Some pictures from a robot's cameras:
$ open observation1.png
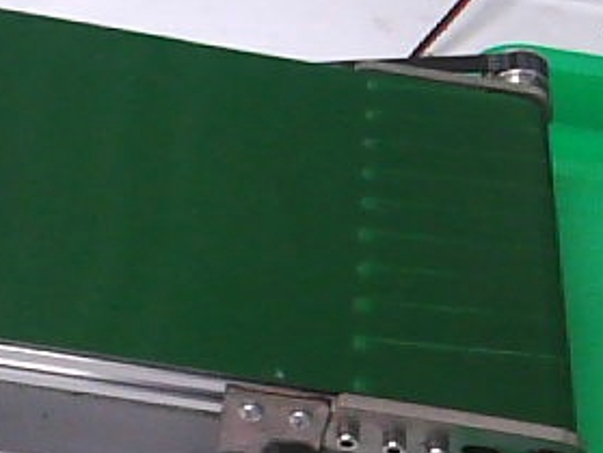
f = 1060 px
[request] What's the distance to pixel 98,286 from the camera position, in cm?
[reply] 33.5 cm
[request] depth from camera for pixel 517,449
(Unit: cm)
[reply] 32.9 cm
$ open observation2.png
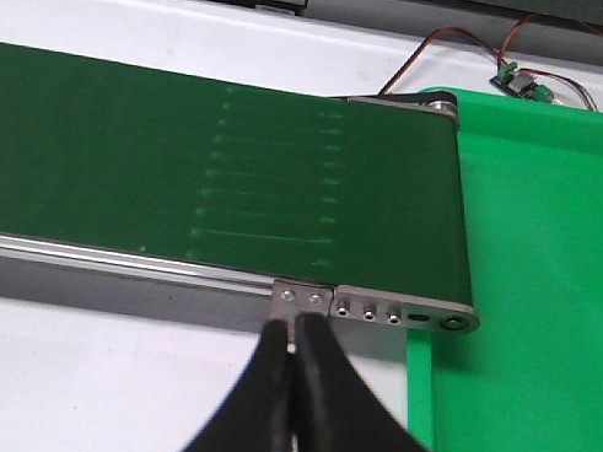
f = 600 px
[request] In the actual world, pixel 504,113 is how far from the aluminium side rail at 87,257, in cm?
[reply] 34.1 cm
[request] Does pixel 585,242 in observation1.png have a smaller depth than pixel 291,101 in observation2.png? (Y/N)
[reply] N
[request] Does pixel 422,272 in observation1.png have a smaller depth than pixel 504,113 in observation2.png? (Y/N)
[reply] Y
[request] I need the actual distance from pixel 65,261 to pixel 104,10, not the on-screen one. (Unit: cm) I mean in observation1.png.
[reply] 21.3 cm
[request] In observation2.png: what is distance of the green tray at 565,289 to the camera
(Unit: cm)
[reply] 42.3 cm
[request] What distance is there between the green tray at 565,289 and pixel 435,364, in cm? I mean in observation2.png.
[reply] 11.6 cm
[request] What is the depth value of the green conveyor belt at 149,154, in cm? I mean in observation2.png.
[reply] 36.1 cm
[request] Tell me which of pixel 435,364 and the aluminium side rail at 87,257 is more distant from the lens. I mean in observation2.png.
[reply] pixel 435,364
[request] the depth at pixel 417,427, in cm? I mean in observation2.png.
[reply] 32.8 cm
